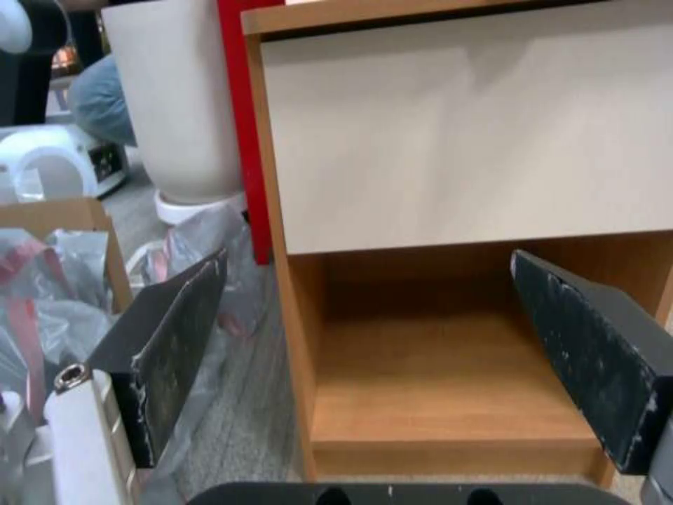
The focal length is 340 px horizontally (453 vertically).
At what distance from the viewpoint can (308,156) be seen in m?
0.298

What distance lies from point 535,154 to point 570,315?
23.0 cm

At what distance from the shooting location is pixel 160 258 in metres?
0.624

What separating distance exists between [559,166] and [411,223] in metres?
0.127

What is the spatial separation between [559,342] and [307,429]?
1.226 ft

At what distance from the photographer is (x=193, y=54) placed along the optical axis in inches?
31.42

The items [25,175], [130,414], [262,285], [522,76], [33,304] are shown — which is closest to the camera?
[130,414]

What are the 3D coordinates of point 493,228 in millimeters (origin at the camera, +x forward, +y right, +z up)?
(312, 144, 16)

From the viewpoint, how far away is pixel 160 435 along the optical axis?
0.277ft

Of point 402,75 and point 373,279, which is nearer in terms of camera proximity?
point 402,75

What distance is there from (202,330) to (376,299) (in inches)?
20.95

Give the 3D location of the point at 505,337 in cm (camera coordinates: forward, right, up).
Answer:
(53.4, 26.7, -10.0)

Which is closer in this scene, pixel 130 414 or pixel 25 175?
pixel 130 414

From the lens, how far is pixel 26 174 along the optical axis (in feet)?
3.823

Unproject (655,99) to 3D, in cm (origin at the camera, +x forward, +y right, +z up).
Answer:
(26.0, 24.5, 8.7)

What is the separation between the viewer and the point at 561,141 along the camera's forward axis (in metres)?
0.278

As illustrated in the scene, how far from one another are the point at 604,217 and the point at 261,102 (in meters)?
0.309

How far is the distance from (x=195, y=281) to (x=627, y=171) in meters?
0.341

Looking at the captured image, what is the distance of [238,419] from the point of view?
0.553 m

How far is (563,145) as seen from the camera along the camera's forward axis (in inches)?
10.99

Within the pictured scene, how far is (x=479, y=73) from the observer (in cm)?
26.3

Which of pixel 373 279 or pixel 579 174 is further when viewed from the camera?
pixel 373 279

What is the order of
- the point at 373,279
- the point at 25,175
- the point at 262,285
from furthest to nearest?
the point at 25,175
the point at 262,285
the point at 373,279
